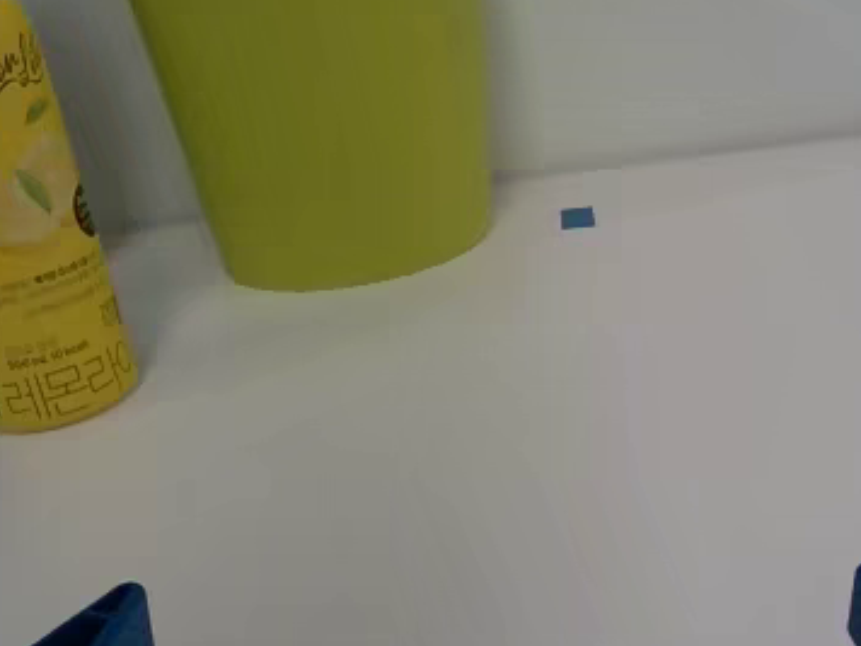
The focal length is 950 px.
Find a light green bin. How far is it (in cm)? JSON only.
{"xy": [310, 3], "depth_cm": 42.5}
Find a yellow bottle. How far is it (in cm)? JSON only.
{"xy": [15, 262], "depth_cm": 35.0}
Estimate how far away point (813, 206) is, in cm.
51.5
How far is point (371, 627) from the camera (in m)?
0.25
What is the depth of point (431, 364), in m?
0.39
